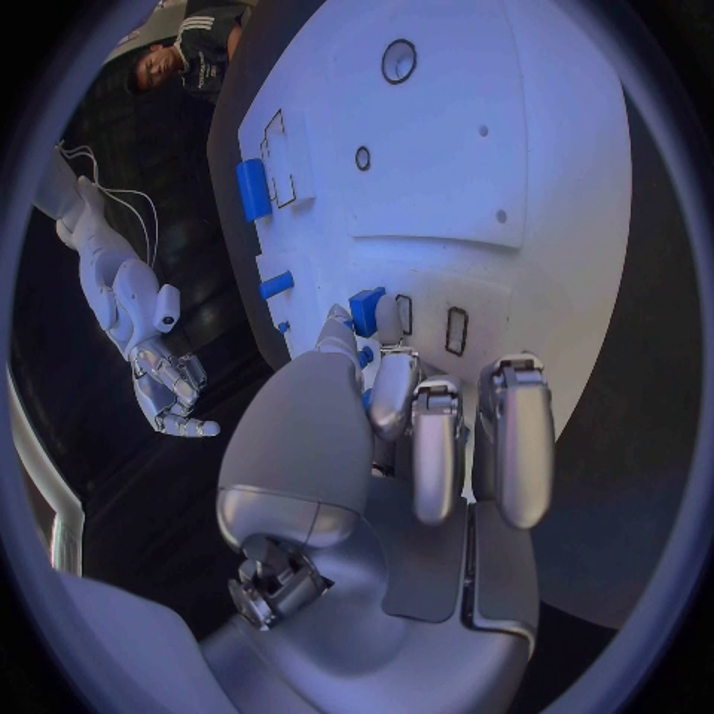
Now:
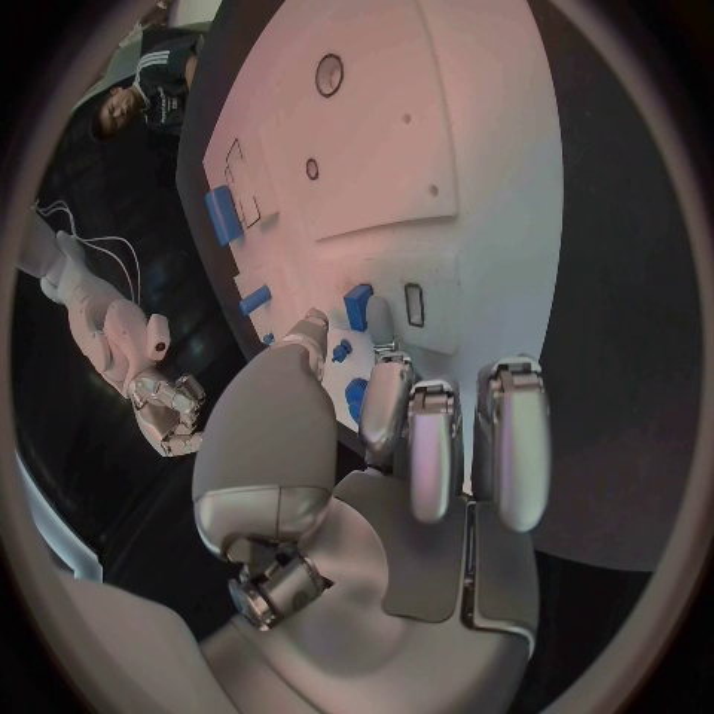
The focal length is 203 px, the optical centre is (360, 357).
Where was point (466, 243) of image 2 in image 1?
[522, 280]
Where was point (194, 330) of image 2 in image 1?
[206, 300]
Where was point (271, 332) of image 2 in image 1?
[287, 321]
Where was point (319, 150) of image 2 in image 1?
[373, 140]
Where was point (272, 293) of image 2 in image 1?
[295, 282]
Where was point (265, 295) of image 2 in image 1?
[287, 282]
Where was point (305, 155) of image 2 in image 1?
[357, 142]
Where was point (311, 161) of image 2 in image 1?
[363, 149]
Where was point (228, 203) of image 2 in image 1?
[260, 177]
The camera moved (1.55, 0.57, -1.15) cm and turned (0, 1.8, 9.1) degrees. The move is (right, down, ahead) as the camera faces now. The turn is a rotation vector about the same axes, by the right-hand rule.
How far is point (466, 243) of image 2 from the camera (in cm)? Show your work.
Same point in image 1: (522, 280)
Lens distortion: too large to triangulate
Depth by eye ≈ 9.1 cm
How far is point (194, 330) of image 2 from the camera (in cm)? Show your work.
Same point in image 1: (206, 300)
Lens distortion: too large to triangulate
Depth by eye ≈ 87.6 cm
